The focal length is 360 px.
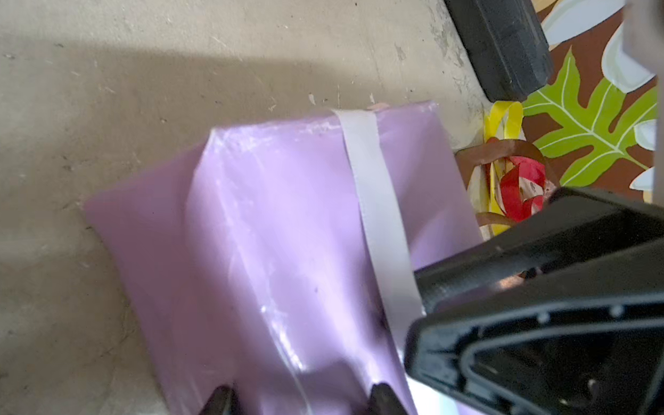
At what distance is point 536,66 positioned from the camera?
0.453 meters

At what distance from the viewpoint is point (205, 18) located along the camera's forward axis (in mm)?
183

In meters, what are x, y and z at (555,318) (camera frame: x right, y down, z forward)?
(0.053, 0.025, 0.090)

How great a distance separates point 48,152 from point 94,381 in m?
0.075

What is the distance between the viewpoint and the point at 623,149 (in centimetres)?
57.4

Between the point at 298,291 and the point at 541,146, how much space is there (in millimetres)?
674

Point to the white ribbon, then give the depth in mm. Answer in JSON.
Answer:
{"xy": [371, 196], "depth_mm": 112}

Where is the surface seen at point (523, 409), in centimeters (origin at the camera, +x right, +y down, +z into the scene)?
(4.9, 4.9, 9.7)

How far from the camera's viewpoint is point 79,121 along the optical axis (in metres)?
0.128

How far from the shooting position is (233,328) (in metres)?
0.087

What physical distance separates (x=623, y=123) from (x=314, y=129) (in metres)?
0.647

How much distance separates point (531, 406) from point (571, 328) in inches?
0.86

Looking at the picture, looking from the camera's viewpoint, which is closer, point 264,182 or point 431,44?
point 264,182

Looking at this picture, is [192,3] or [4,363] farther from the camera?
[192,3]

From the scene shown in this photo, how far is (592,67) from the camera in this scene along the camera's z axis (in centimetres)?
58.4

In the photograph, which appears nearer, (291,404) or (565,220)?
(291,404)

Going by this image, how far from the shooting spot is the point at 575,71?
59.8 centimetres

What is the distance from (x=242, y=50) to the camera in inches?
7.71
